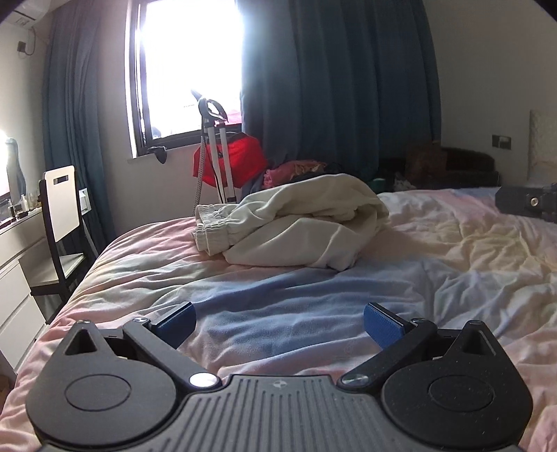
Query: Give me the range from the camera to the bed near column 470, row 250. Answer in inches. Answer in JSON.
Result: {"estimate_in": 17.4}
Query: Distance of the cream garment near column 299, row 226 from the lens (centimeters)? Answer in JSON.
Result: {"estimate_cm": 42.7}
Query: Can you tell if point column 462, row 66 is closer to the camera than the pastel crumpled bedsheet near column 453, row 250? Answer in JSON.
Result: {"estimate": false}
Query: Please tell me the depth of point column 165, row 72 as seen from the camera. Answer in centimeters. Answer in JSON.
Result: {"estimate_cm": 144.8}
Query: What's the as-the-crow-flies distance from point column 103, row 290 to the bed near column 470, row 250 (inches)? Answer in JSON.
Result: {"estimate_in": 29.1}
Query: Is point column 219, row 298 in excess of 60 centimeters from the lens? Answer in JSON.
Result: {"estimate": false}
